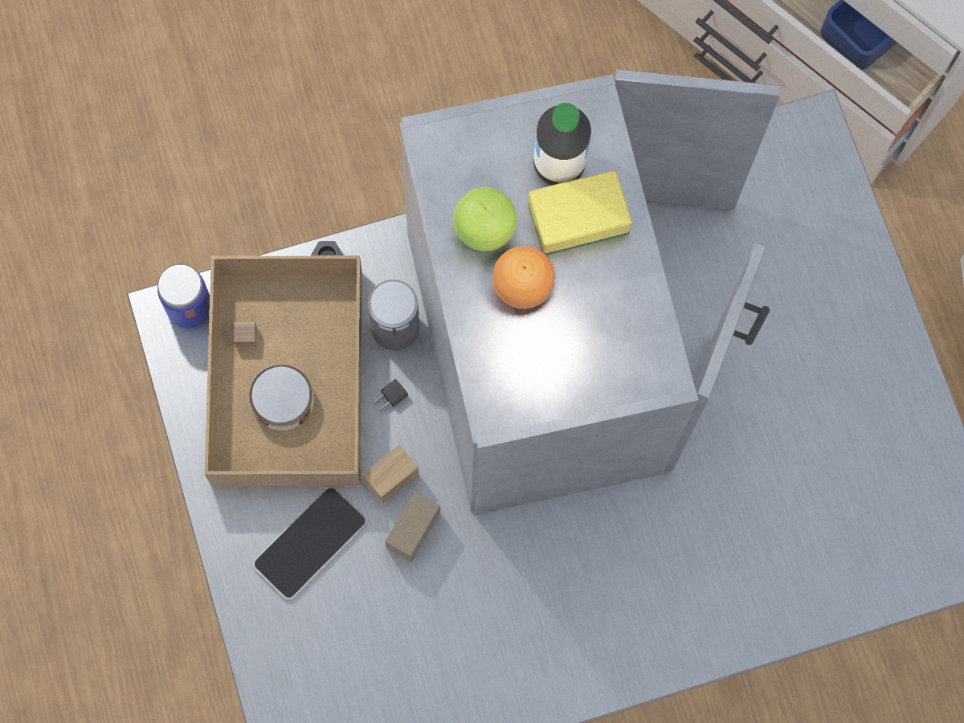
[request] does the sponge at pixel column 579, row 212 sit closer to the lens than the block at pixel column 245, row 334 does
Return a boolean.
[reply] True
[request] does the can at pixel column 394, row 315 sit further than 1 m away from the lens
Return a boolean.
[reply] True
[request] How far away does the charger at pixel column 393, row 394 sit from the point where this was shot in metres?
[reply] 2.67
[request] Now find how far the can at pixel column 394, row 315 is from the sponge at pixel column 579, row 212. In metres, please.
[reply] 0.40
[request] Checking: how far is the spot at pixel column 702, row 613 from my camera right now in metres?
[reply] 2.61
